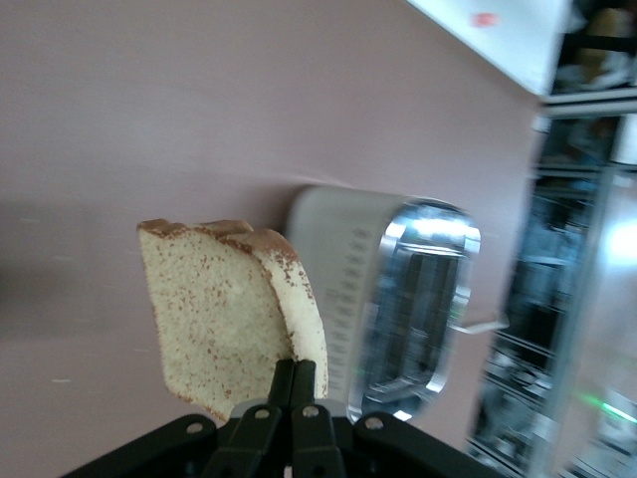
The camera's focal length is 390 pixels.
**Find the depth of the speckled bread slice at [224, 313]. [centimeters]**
Around 16.9 cm.

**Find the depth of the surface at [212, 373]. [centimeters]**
Around 17.9 cm.

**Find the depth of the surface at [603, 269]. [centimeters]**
Around 137.7 cm.

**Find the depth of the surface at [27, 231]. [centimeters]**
Around 33.2 cm.

